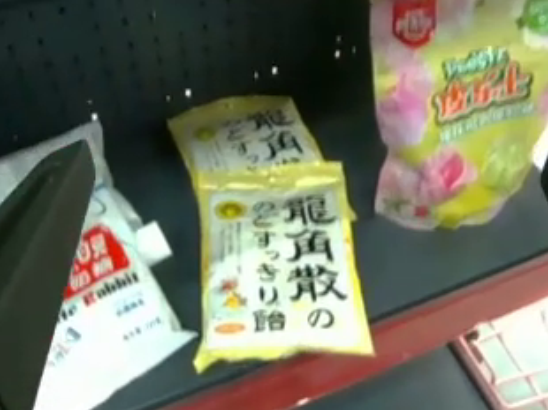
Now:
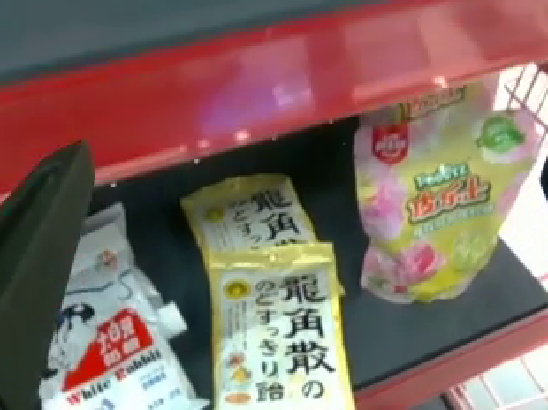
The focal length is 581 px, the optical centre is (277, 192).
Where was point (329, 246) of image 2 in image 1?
[338, 166]
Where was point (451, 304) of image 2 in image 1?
[481, 230]
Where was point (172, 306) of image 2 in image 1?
[153, 226]
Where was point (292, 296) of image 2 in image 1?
[295, 217]
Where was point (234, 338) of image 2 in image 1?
[226, 262]
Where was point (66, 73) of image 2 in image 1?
out of view
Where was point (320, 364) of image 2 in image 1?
[329, 291]
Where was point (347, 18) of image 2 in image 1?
out of view
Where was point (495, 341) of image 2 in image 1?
[533, 272]
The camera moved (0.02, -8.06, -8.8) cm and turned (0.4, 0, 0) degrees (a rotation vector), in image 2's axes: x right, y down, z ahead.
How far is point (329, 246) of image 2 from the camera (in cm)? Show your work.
Match in image 1: (338, 166)
Lens distortion: small
With the camera's turn undone = (338, 166) rotated by (-0.4, 0, 0) degrees = (338, 170)
Parallax in y = 170 − 246 = -76 px
Pixels from centre = 170 − 192 = -22 px
Depth = (focal length × move down − pixels from centre × move ahead) ÷ parallax = (581 × (-8.06) − (-22) × (-8.8)) ÷ (-76) = (-4682.86 − 193.6) ÷ (-76) = -4876.46 ÷ (-76) = 64.2 cm
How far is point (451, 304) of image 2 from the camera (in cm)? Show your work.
Match in image 1: (481, 230)
Lens distortion: small
With the camera's turn undone = (481, 230) rotated by (-0.4, 0, 0) degrees = (481, 234)
Parallax in y = 234 − 304 = -70 px
Pixels from centre = 234 − 192 = 42 px
Depth = (focal length × move down − pixels from centre × move ahead) ÷ parallax = (581 × (-8.06) − 42 × (-8.8)) ÷ (-70) = (-4682.86 − (-369.6)) ÷ (-70) = -4313.26 ÷ (-70) = 61.6 cm
